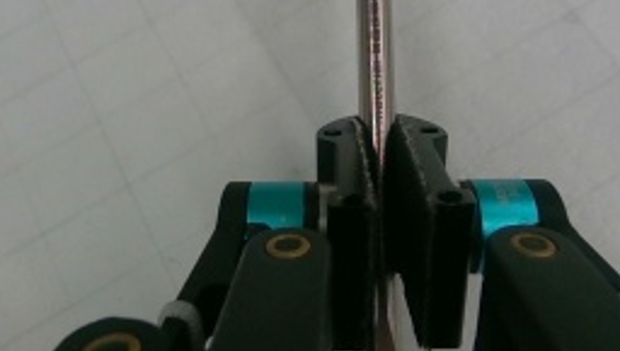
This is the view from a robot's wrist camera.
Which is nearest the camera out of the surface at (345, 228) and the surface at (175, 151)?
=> the surface at (345, 228)
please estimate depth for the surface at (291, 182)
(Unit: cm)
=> 8.8 cm
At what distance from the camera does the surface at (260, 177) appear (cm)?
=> 12.8 cm
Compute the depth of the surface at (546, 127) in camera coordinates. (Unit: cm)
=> 12.4 cm
